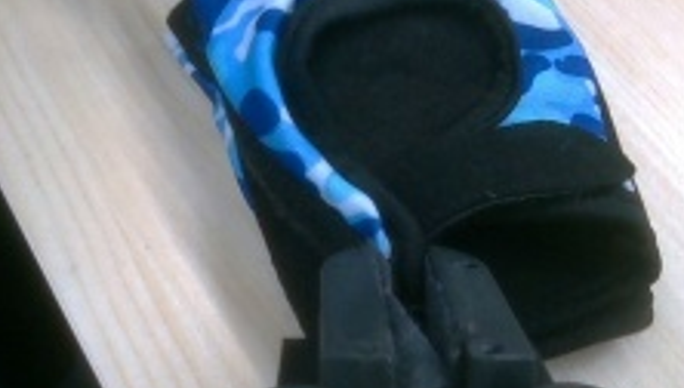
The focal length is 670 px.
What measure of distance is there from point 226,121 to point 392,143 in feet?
0.107

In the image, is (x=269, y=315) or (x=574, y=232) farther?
(x=269, y=315)

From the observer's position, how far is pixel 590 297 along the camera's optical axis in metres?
0.120

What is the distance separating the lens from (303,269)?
0.353ft

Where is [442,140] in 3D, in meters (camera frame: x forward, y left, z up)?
(0.127, -0.019, 0.010)

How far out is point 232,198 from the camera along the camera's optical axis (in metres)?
0.149

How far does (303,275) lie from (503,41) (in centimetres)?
6.5

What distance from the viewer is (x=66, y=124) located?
0.509 ft

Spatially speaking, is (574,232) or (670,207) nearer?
(574,232)

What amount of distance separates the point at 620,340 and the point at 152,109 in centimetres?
11.7

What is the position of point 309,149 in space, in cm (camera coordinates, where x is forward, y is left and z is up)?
(12.0, 0.6, 0.8)

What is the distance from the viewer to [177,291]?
0.452 feet

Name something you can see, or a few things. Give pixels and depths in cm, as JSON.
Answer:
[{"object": "glove", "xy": [423, 84], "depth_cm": 13.3}]

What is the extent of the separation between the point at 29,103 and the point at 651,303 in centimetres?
14.6

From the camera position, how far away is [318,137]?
0.121 meters

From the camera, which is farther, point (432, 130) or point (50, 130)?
point (50, 130)

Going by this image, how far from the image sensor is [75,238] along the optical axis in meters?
0.142

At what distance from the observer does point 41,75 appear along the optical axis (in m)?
0.161
